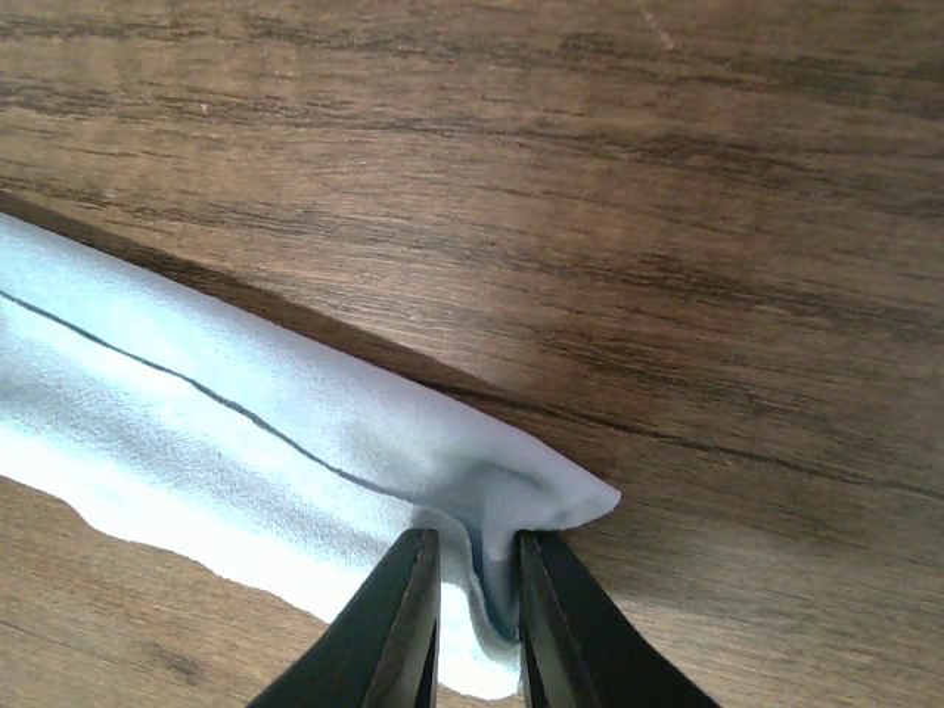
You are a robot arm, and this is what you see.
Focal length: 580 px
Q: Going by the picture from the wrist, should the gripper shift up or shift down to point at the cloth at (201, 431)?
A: up
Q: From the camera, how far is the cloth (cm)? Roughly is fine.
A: around 10 centimeters
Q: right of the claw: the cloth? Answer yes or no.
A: no
